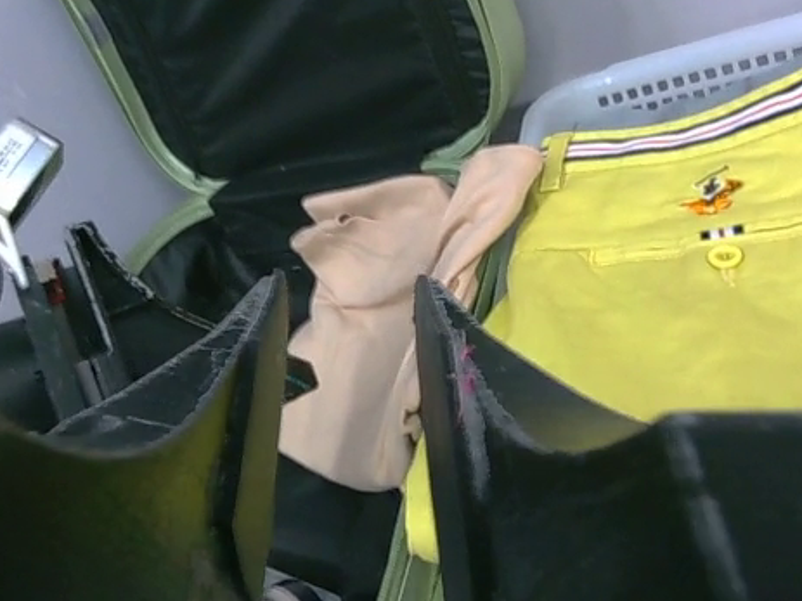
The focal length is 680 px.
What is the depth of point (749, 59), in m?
0.447
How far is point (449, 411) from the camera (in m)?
0.089
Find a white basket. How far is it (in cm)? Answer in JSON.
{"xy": [643, 90], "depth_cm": 48.3}
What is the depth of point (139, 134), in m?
0.705
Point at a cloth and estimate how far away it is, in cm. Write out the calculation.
Location: (376, 234)
Opposite edges: (300, 462), (426, 176)
Size in pixels = sqrt((426 - 300)**2 + (462 - 176)**2) = 313 px
True size ~ 23.0 cm
Distance = focal length * true size / size in pixels = 680 * 23.0 / 313 = 50.0 cm
